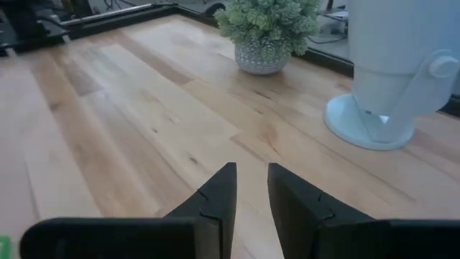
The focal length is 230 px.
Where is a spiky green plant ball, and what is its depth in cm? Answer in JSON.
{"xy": [270, 24], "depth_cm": 31.5}
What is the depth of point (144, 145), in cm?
28.2
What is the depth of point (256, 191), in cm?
23.1
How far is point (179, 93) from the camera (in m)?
0.367
